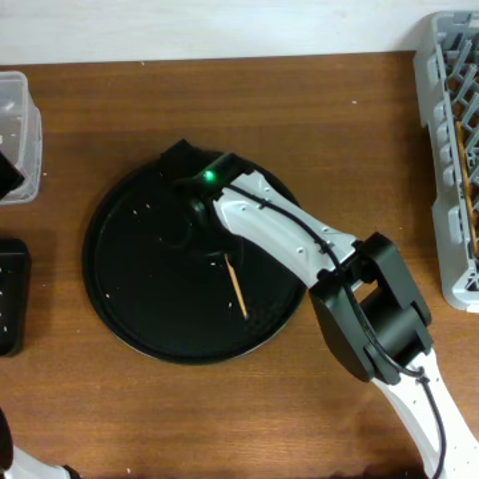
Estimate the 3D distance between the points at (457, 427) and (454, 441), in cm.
1.4
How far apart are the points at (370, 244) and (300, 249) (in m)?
0.068
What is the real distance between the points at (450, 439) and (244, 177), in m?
0.355
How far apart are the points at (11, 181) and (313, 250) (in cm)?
35.8
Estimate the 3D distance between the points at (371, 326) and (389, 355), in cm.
3.9
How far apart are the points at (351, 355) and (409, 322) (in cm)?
6.4
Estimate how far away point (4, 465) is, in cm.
47.5
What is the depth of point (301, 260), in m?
0.584
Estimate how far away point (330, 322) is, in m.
0.560
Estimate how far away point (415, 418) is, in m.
0.618
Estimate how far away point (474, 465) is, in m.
0.659
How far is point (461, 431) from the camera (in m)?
0.644
